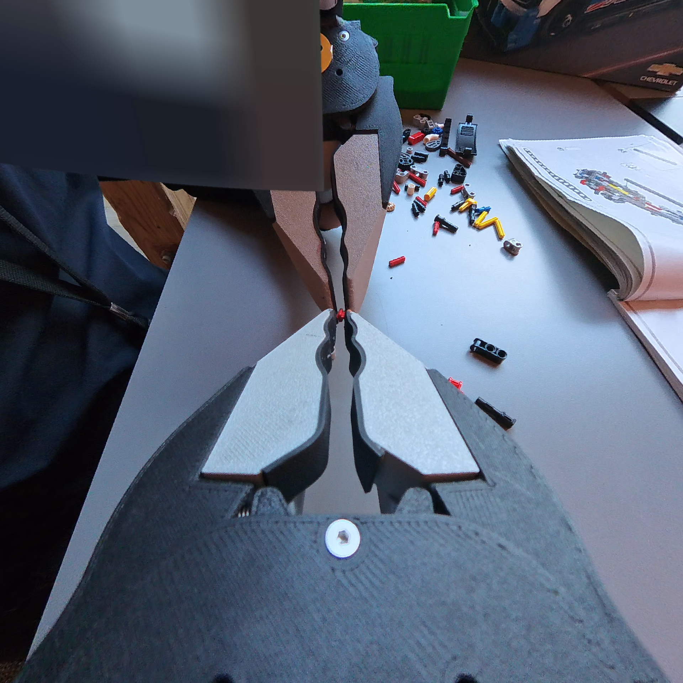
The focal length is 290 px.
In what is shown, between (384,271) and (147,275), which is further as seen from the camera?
(147,275)

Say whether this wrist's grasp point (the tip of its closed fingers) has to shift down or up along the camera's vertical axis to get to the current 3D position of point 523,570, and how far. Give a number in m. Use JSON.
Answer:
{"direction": "down", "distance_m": 0.051}

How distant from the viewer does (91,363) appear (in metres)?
0.209

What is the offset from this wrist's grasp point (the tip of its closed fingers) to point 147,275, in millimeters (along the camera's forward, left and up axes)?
(119, 184, 48)

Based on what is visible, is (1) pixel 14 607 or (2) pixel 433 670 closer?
(2) pixel 433 670

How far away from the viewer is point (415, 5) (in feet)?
1.077

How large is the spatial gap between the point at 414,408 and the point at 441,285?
18.3 centimetres

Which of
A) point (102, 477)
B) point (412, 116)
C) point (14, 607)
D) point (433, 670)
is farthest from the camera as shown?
point (412, 116)

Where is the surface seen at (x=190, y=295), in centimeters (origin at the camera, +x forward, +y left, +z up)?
(23.8, 12.5, 3.8)

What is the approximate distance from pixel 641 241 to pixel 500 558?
27.0 cm

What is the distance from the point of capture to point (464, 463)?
0.066 meters

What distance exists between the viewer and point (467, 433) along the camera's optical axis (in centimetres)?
7.4

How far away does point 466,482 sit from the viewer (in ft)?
0.208

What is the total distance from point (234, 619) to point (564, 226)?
356mm

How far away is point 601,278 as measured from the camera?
0.793ft

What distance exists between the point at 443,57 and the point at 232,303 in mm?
418

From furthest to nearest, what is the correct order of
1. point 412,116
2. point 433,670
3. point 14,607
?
point 412,116, point 14,607, point 433,670

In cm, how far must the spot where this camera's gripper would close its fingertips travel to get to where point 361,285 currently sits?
2.1

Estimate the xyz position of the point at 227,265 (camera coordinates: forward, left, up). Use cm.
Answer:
(25.6, 10.2, 6.8)

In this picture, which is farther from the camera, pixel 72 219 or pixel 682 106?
pixel 682 106

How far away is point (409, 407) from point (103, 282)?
26.3 centimetres

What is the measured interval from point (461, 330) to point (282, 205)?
0.152m

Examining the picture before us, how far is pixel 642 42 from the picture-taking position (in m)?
0.421

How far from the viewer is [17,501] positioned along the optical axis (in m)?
0.186

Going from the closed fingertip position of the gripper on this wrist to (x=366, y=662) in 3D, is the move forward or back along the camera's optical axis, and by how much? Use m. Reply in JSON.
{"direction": "back", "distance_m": 0.115}

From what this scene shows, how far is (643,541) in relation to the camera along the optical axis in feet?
0.479

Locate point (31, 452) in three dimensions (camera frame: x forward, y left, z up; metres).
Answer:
(0.181, 0.196, -0.070)
